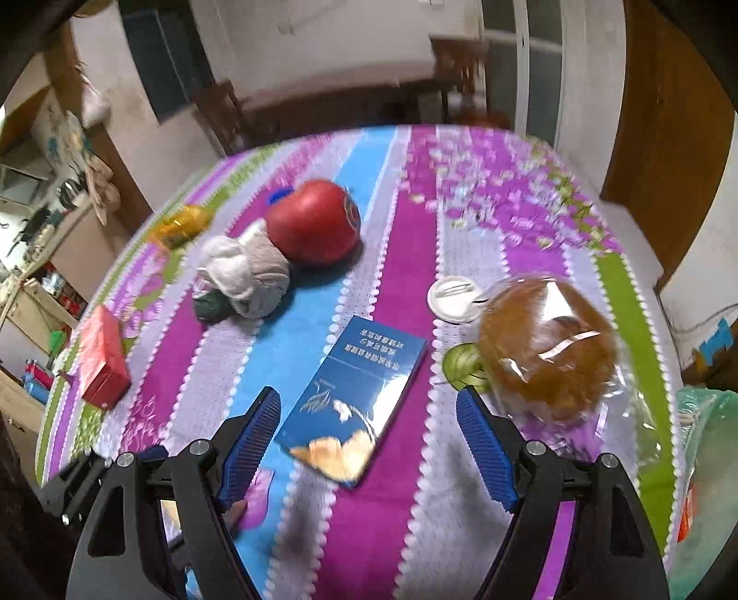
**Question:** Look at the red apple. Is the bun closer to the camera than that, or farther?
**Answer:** closer

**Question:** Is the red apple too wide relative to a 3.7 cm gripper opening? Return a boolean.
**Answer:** True

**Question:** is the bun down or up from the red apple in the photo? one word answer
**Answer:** down

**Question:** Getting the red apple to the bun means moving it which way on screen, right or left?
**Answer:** right

